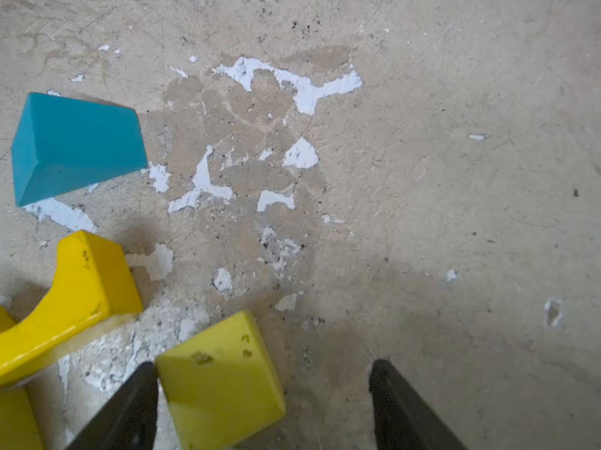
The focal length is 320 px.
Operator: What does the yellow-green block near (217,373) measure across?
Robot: I'd put it at 3.0 cm.
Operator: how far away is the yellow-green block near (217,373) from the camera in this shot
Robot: Somewhere near 9.0 cm.
